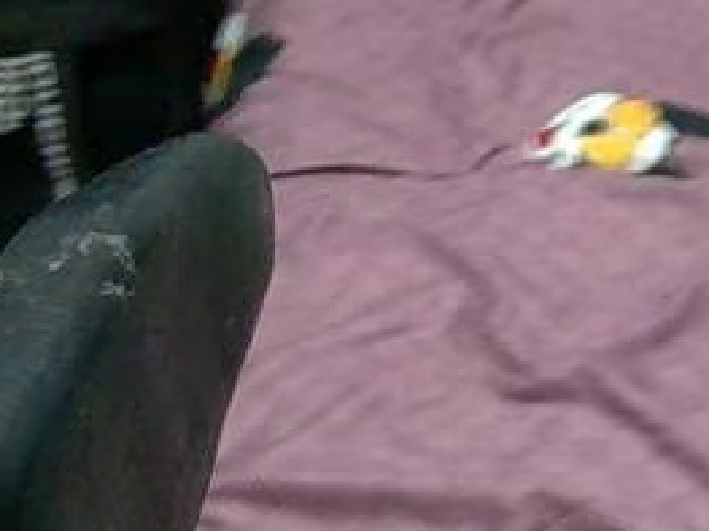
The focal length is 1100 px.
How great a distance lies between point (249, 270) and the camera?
103 millimetres

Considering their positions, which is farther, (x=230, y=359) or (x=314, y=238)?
(x=314, y=238)

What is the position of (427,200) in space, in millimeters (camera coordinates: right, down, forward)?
(43, -39, 657)

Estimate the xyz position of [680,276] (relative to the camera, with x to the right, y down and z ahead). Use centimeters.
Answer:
(17.5, 0.7, 57.8)

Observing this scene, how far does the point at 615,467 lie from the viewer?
0.488m

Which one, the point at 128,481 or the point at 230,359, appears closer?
the point at 128,481

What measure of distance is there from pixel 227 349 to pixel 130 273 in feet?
0.081

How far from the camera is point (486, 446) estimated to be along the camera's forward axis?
1.660ft

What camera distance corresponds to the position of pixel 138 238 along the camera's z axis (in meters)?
0.078

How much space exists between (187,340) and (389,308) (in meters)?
0.503

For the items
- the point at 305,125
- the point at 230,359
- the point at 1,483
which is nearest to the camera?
the point at 1,483

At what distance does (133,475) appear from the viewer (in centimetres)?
7.7

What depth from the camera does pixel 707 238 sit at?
1.965ft

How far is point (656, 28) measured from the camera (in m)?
0.785

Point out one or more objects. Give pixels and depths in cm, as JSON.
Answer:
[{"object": "blanket", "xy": [572, 260], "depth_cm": 59.6}]

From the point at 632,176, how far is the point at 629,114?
0.070 metres

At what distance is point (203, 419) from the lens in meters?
0.092
